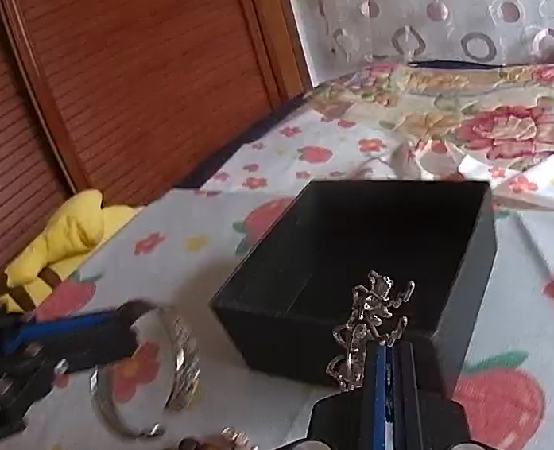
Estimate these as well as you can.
What's the depth to the spot at pixel column 98, row 77?
=> approximately 100.2 cm
Depth reading at the spot at pixel column 552, row 95?
=> approximately 107.9 cm
Distance of the spot at pixel column 184, row 116 from the lens?
=> approximately 121.6 cm
Compare the depth of the spot at pixel column 376, row 382 and the spot at pixel column 287, row 189; which is closer to the camera?
=> the spot at pixel column 376, row 382
Report the depth value at the spot at pixel column 455, row 124.
=> approximately 111.1 cm
i need the depth for the spot at pixel column 191, row 17
=> approximately 118.8 cm
